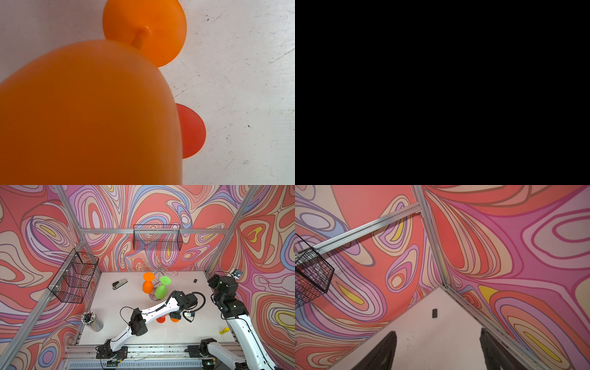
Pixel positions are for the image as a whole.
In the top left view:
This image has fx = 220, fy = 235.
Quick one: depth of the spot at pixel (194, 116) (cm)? 23.1
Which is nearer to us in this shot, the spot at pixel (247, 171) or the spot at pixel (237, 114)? spot at pixel (237, 114)
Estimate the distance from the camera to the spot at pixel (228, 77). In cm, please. 20.2
